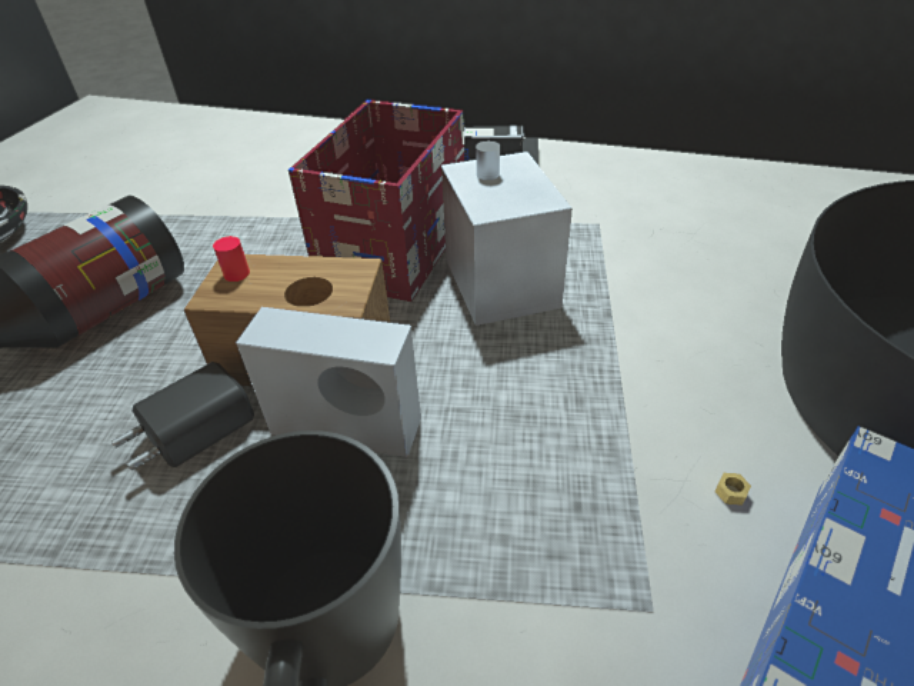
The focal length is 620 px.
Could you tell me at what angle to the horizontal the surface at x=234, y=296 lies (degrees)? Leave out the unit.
0
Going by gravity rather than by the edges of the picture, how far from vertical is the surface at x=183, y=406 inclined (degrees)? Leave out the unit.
89
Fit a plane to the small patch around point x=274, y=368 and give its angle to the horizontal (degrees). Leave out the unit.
90
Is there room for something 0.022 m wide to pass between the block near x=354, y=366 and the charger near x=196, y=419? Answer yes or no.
no
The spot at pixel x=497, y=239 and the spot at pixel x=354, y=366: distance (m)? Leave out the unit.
0.120
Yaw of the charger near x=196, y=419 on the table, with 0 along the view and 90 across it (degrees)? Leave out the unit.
48
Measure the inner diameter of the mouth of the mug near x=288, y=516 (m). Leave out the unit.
0.069
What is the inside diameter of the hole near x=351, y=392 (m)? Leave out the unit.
0.033
